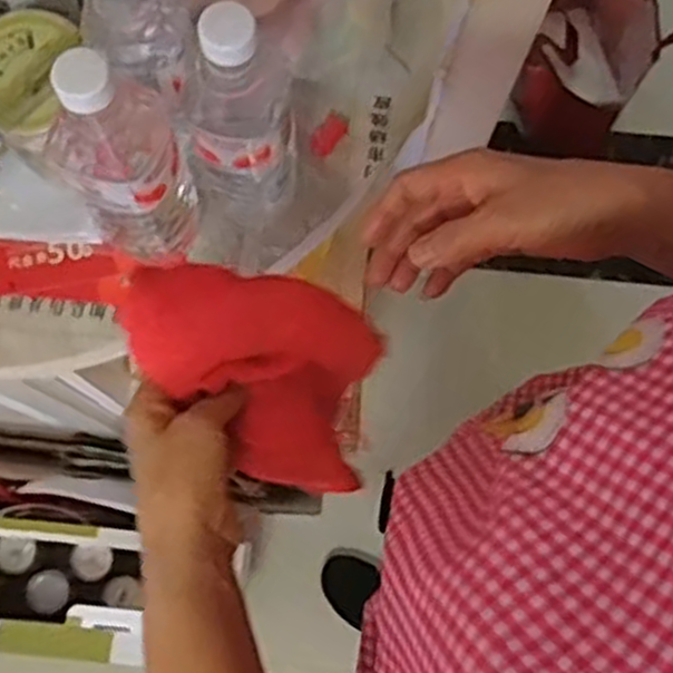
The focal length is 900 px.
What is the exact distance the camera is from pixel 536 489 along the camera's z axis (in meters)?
0.30

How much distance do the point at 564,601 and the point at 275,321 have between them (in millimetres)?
259

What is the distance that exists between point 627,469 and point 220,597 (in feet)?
0.71

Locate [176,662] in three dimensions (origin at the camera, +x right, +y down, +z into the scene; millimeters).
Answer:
(-69, 140, 398)

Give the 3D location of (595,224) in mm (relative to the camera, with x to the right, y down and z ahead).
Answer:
(130, -56, 446)

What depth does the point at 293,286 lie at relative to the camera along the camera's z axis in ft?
1.63

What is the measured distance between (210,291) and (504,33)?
18.67 inches

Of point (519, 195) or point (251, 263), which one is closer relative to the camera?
point (519, 195)

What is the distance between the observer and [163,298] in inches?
17.93

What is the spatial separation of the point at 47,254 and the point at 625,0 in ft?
3.82

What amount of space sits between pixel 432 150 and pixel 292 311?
0.61 m

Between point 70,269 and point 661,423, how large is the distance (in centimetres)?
47.9

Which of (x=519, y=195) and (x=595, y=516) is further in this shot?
(x=519, y=195)

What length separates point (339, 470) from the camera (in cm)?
51.3

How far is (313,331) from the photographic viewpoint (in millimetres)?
500

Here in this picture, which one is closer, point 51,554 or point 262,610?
point 51,554

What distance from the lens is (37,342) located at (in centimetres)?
64.5

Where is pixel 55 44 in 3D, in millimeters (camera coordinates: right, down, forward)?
(-178, -185, 555)

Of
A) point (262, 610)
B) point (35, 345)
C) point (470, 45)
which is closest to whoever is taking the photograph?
point (35, 345)

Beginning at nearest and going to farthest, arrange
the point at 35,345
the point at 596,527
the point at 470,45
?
the point at 596,527, the point at 35,345, the point at 470,45

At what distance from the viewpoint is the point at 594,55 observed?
1.54 metres

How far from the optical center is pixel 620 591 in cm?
25.4

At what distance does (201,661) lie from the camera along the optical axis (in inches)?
15.87
